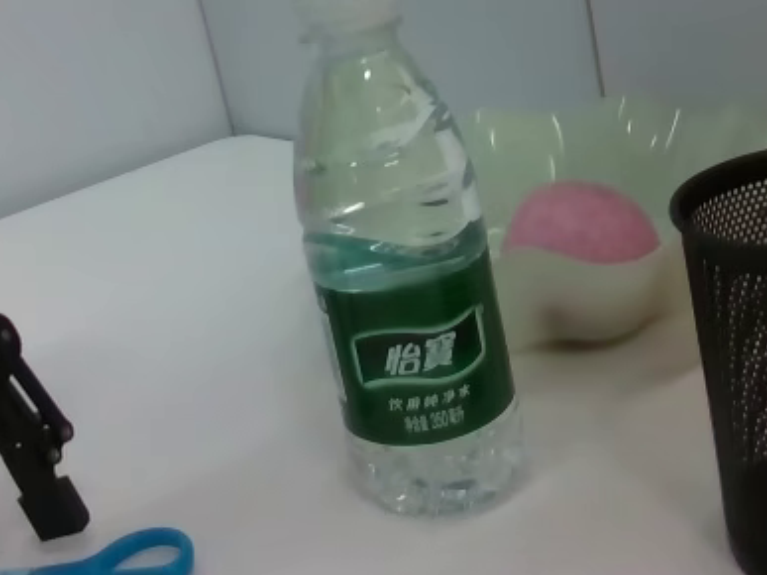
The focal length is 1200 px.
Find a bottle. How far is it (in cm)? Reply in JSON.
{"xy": [385, 181], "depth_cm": 36.5}
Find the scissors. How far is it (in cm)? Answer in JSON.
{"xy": [133, 542], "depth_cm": 40.1}
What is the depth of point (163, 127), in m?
0.958
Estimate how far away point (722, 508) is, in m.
0.365
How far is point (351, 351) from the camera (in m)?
0.380
